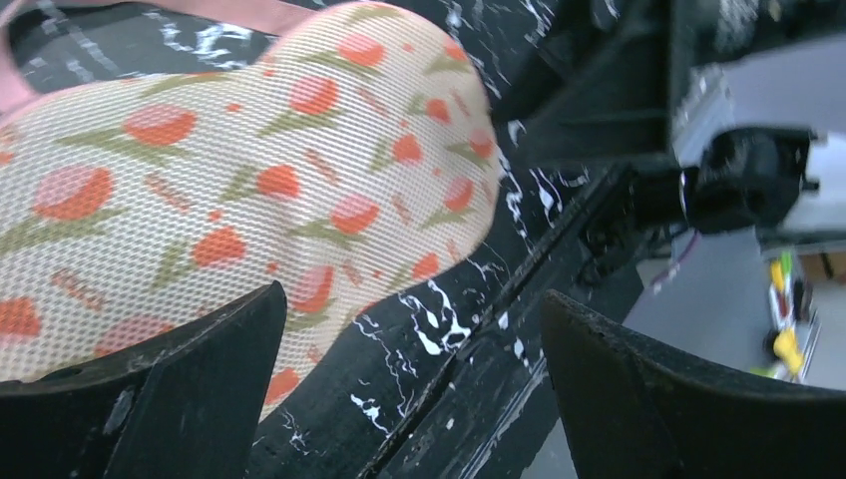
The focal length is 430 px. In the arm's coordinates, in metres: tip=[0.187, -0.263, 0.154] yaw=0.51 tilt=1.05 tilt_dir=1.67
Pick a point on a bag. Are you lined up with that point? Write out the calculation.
Bag: at (297, 170)
Going straight down, the gripper lands at: (318, 287)
Offset right in the picture ≈ -0.012 m
Offset up in the picture ≈ 0.058 m
Picture right, in the arm's axes = (cos(yaw), sin(yaw)) = (cos(0.51), sin(0.51)) = (0.873, 0.488)
Picture up, in the arm's axes = (-sin(yaw), cos(yaw)) = (-0.488, 0.873)
Move = offset right * picture right + offset up * picture up = -0.012 * (0.873, 0.488) + 0.058 * (-0.488, 0.873) = (-0.039, 0.045) m
New position = tip + move = (0.187, -0.263) + (-0.039, 0.045) = (0.148, -0.218) m
Length of the move = sqrt((-0.039)^2 + 0.045^2) = 0.060 m
Lined up (within 0.02 m)? 0.060 >= 0.02, so no
